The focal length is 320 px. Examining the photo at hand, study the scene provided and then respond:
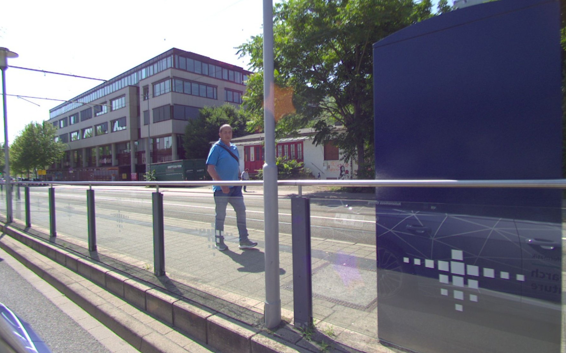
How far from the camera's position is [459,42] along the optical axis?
5.63 feet

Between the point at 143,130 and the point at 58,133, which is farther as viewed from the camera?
the point at 58,133

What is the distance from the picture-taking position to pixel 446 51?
69.3 inches

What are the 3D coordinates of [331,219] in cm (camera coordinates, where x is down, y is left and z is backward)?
(104, -120, -791)

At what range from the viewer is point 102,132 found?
2215 inches

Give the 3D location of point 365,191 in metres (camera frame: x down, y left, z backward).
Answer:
(0.76, -4.41, -17.12)

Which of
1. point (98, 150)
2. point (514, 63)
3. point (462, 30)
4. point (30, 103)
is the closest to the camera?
point (514, 63)

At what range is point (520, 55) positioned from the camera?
5.10 ft

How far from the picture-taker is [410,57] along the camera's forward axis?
1.87m

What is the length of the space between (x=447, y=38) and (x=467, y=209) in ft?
28.1

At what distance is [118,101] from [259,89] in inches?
2281

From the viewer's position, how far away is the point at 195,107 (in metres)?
43.7

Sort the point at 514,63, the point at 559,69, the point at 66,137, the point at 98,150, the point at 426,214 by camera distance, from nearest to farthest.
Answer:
the point at 559,69 → the point at 514,63 → the point at 426,214 → the point at 98,150 → the point at 66,137

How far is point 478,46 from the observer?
166 cm

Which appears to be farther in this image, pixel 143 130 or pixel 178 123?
pixel 143 130

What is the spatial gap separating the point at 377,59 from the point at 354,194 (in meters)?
15.2

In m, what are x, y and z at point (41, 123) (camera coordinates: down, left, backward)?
(-9.85, 46.46, -59.79)

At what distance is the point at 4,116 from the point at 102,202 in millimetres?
8348

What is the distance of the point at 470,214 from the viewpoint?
26.9ft

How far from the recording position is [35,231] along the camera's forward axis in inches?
267

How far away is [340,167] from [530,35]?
23504 mm

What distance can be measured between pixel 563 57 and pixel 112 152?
61.7m

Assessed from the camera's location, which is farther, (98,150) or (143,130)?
(98,150)
